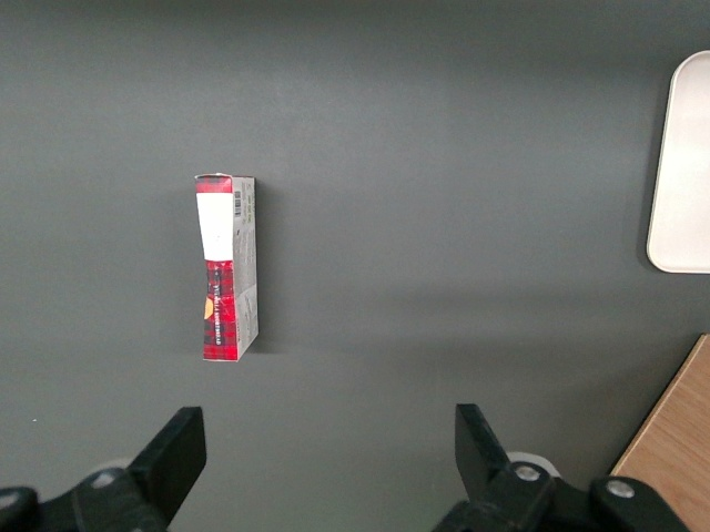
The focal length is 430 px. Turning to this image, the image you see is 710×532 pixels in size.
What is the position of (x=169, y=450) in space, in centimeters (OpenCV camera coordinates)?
(-5.1, 4.8, 11.5)

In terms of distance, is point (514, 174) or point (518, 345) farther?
point (518, 345)

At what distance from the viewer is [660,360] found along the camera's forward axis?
22.52 inches

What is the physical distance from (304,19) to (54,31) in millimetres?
286

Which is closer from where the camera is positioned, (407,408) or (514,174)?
(514,174)

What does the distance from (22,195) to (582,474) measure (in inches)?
33.77

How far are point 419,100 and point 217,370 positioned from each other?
0.432m

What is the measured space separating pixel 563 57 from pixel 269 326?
0.484m

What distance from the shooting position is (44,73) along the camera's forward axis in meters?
0.500

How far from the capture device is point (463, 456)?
12.7cm

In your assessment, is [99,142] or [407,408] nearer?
[99,142]

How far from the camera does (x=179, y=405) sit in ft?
2.033

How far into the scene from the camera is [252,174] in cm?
52.4

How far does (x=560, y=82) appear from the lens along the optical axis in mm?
501

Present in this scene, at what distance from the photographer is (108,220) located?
53.4 centimetres

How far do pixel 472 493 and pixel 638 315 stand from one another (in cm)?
55.6

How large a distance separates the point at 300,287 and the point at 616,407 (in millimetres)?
462

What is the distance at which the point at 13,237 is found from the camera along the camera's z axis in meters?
0.539

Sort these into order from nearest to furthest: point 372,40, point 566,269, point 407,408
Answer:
point 372,40, point 566,269, point 407,408

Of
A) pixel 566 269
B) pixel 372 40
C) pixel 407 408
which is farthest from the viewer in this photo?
pixel 407 408

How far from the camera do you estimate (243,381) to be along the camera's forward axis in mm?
580

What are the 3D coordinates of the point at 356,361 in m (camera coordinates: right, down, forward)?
(-0.002, 0.121, 0.576)

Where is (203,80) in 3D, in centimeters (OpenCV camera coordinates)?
(-18.1, -22.5, 50.2)
